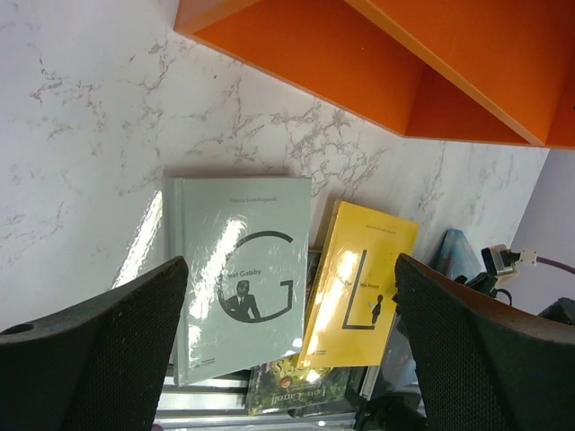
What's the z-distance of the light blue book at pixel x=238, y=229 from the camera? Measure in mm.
359 mm
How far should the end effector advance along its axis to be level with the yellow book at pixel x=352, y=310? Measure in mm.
121 mm
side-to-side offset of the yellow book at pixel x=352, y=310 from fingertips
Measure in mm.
81 mm to the right
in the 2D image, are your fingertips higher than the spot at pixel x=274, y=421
yes
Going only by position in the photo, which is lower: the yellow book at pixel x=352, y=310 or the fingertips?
the yellow book at pixel x=352, y=310
